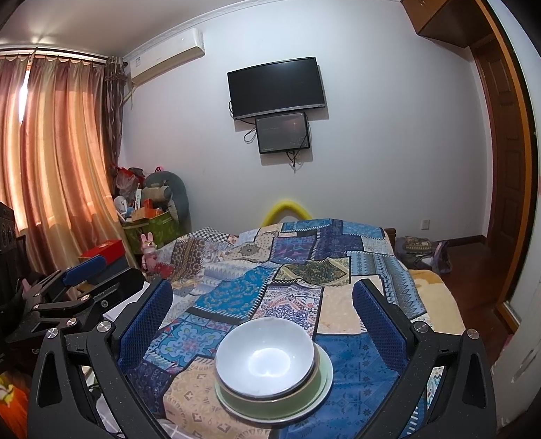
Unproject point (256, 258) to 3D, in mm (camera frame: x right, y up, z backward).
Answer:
(-59, -162, -890)

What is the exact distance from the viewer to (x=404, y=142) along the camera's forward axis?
1.419 metres

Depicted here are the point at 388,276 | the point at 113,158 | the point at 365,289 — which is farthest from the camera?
the point at 113,158

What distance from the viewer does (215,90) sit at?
1.582 metres

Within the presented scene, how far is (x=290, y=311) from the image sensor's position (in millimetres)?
472

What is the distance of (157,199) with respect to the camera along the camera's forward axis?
171.4 centimetres

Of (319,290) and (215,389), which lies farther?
(319,290)

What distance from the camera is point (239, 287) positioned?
0.628 meters

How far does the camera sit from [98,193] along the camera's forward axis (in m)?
1.397

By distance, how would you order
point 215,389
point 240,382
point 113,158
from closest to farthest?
point 240,382 < point 215,389 < point 113,158

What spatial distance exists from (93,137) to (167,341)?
199.9 centimetres

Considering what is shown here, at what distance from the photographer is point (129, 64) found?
5.104 feet

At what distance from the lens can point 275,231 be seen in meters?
1.059

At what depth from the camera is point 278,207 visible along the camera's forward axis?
69.11 inches

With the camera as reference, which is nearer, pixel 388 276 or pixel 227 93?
pixel 388 276

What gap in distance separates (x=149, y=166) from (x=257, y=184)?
1.145 metres

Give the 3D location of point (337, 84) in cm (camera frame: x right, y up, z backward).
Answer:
(53.4, 105.7, -139.3)

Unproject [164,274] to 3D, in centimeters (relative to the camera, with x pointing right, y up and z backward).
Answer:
(-56.2, -29.2, -103.1)

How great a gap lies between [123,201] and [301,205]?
1.643 metres

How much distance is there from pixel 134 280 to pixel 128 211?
1889 mm

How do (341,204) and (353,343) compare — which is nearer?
(353,343)

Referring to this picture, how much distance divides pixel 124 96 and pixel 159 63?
649mm

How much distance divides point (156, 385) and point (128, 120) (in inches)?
96.79
